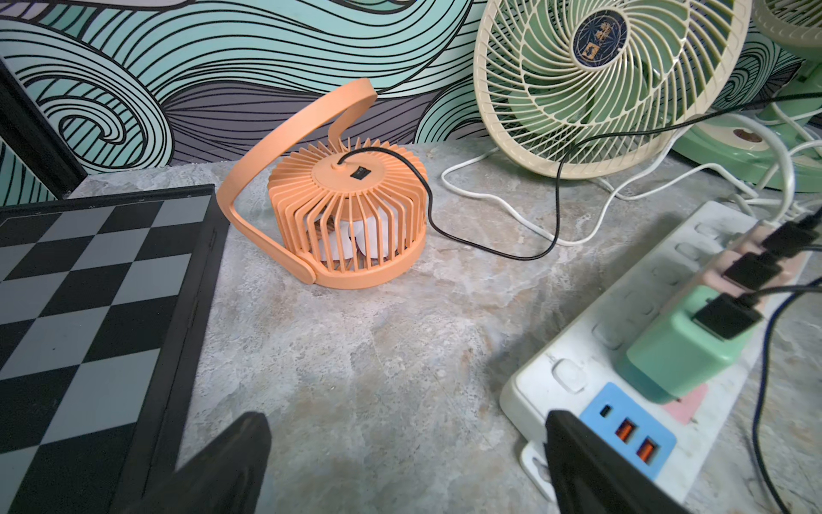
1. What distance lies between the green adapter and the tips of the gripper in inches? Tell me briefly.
Roughly 4.9 inches.
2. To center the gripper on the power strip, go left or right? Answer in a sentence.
I'm going with right.
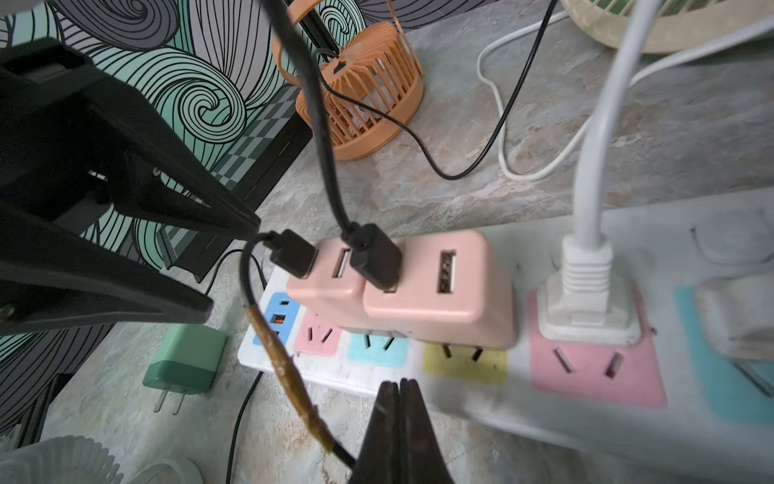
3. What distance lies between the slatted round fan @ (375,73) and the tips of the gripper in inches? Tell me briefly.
Roughly 10.4 inches.
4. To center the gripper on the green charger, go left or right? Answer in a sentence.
I'm going with left.
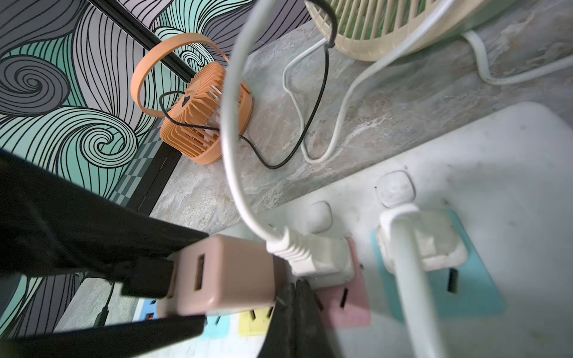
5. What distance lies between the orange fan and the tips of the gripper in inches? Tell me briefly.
Roughly 9.6 inches.
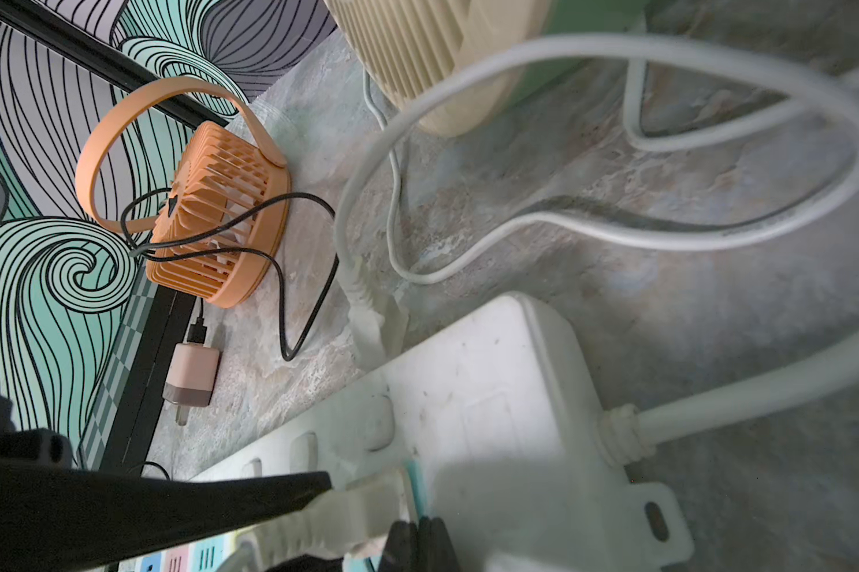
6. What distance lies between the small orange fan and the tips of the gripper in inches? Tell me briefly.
Roughly 10.9 inches.
